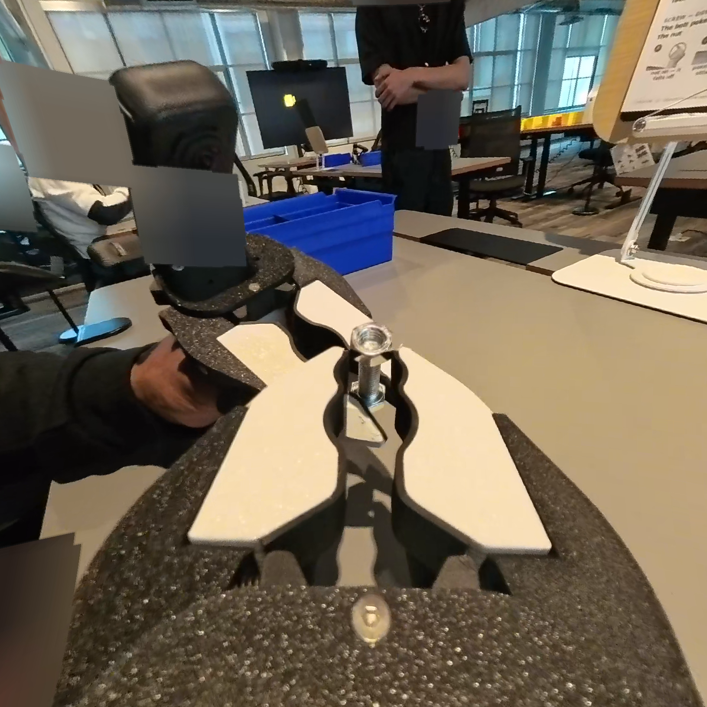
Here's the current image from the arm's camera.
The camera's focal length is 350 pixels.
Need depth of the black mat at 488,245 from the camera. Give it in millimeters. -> 616 mm
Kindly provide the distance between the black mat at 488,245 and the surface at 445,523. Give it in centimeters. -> 63.7 cm
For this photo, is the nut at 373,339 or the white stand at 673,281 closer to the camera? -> the nut
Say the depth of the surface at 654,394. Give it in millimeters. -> 258 mm
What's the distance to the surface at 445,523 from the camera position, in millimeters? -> 62 mm
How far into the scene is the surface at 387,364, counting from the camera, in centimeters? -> 16.5 cm
